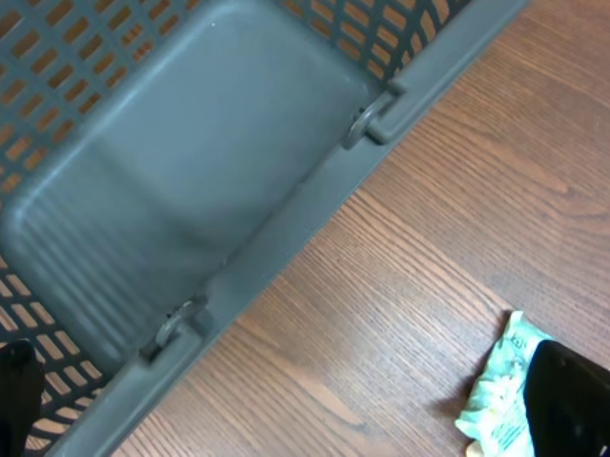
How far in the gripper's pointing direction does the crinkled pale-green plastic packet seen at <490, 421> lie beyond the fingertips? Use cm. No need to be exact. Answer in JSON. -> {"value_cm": 17}
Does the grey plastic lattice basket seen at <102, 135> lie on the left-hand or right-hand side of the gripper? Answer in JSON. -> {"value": "left"}
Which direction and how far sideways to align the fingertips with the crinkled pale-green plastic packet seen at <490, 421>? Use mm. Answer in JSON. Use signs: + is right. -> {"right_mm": 177}
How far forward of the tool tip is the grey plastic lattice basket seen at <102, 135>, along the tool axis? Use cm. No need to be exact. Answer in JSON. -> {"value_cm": 36}
